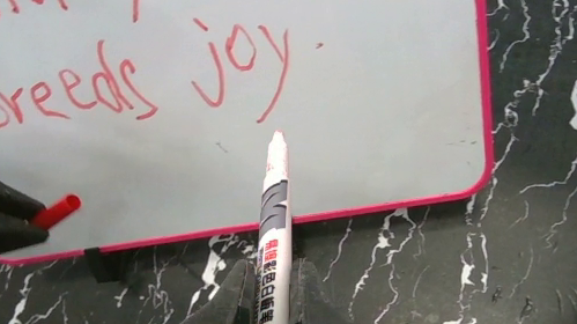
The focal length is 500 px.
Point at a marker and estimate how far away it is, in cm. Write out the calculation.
Pixel: (51, 214)
Opposite edges: (35, 226), (78, 198)
Size in pixels = sqrt((78 - 35)**2 + (226 - 198)**2) = 51 px
True size ~ 3.1 cm
Distance = focal length * true size / size in pixels = 500 * 3.1 / 51 = 30.4 cm
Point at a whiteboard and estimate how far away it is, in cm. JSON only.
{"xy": [140, 46], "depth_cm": 32.3}
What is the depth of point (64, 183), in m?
0.379
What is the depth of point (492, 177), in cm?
38.4
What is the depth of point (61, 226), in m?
0.401
